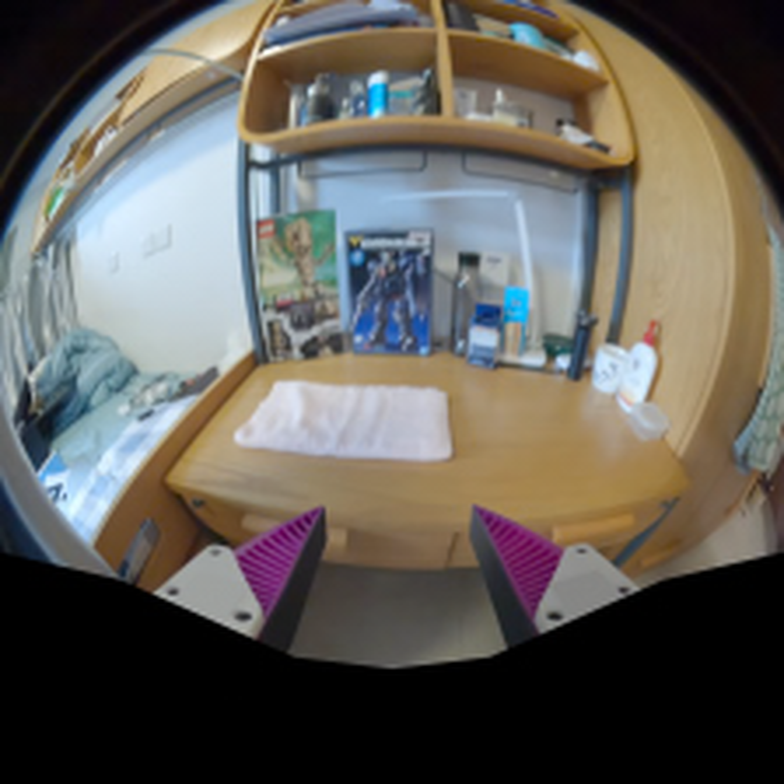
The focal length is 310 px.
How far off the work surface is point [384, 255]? Approx. 9.8 inches.
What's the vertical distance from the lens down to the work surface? Approx. 12.5 inches.
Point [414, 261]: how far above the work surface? Approx. 9.2 inches.
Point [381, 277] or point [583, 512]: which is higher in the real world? Point [381, 277].
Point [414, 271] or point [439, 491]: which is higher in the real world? Point [414, 271].
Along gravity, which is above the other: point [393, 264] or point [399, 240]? Point [399, 240].
